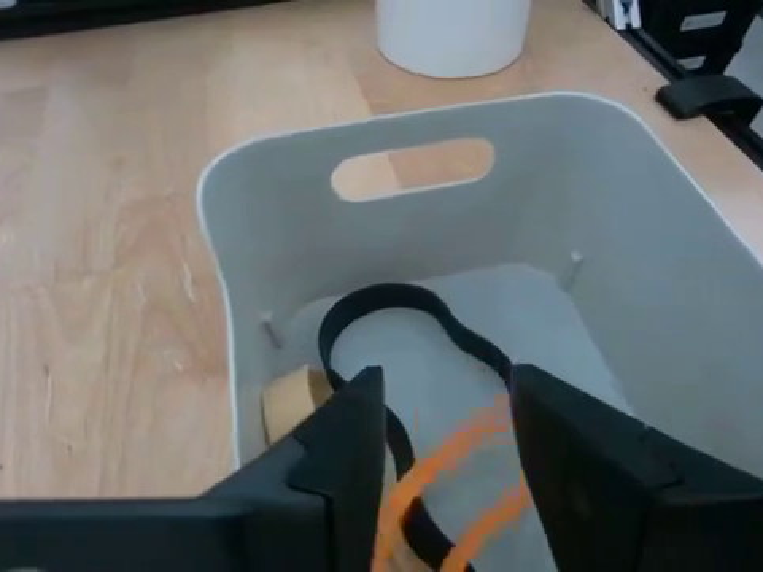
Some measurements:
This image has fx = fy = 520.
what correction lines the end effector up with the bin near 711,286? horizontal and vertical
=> The planar move that aligns the end effector with the bin near 711,286 is 7.8 cm right and 0.8 cm up.
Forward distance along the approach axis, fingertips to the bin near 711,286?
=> Ignoring sideways offset, the bin near 711,286 is ahead of the fingertips along the approach axis by 3.9 cm.
